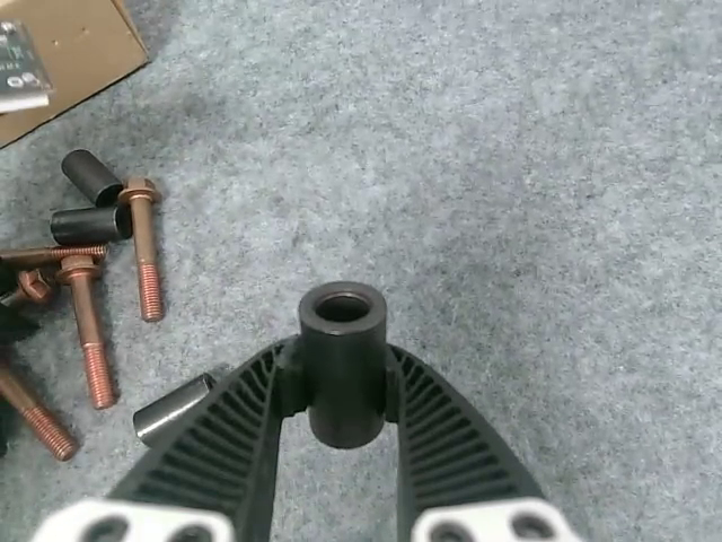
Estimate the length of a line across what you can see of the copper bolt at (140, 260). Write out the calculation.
True size: about 7.2 cm
Edge pixels: (138, 177), (142, 317)
Apparent size = sqrt((142 - 138)^2 + (317 - 177)^2) = 140 px
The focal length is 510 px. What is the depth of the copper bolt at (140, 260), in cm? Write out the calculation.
Depth = focal length * true size / apparent size = 510 * 7.2 / 140 = 26.2 cm
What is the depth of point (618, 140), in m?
0.27
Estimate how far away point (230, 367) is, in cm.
23.6
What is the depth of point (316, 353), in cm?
11.3
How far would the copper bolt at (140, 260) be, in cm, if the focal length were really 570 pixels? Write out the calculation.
Depth = focal length * true size / apparent size = 570 * 7.2 / 140 = 29.3 cm
